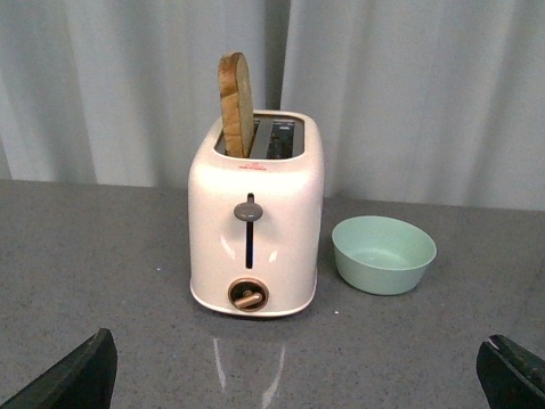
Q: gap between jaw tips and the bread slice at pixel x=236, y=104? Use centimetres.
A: ~36.8cm.
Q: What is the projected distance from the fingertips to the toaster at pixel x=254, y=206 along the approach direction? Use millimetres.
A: ~272mm.
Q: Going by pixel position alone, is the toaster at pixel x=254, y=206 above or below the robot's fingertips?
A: Above.
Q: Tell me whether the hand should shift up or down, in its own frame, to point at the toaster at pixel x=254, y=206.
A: Down.
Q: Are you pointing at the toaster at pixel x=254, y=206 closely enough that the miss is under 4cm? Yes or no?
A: No.
